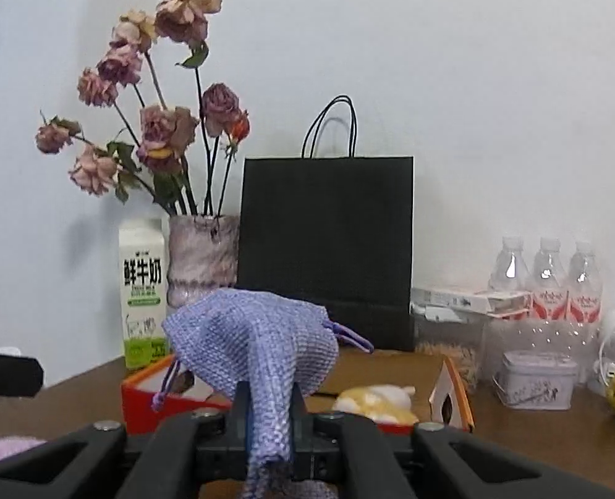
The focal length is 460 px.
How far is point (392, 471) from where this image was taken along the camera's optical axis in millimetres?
71

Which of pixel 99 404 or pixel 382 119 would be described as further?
pixel 382 119

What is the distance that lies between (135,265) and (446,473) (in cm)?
67.2

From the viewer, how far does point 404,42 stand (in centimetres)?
71.3

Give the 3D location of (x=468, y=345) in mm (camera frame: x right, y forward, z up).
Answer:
(230, 613, -132)

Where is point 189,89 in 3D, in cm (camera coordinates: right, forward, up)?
(-21.8, 81.9, 30.8)

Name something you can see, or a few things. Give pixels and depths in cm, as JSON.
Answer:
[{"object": "purple woven drawstring pouch", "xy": [259, 346], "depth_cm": 13.2}]

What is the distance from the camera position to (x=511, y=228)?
68.5 cm

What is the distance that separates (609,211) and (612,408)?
0.310 meters

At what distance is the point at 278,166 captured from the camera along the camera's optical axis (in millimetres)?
670

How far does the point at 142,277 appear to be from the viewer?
0.680 meters

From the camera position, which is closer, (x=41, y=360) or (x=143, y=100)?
(x=143, y=100)

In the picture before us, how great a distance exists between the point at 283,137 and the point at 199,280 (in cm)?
28.4

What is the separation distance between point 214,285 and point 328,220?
201mm

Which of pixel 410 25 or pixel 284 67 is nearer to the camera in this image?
pixel 410 25

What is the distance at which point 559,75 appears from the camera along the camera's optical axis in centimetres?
64.6

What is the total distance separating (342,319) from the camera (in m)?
0.644

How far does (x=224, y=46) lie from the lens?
0.797 meters
